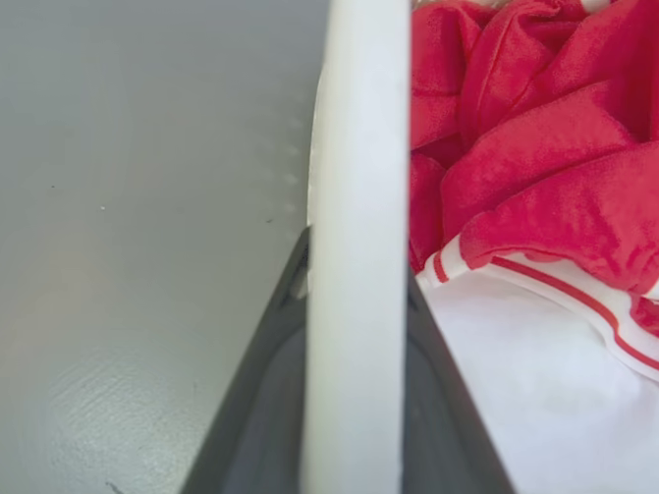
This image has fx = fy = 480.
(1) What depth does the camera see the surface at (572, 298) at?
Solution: About 6.1 inches.
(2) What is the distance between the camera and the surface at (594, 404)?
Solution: Somewhere near 6.2 inches.
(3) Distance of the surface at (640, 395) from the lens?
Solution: It's about 6.2 inches away.
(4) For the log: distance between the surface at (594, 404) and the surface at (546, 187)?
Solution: I'd say 2.9 inches.
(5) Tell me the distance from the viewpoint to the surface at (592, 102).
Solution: Close to 5.8 inches.
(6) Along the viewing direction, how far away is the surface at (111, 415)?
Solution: It's 9.0 inches away.
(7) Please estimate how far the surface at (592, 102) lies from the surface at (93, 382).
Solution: The distance is about 9.3 inches.
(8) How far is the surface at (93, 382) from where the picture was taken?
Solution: Estimated at 8.9 inches.
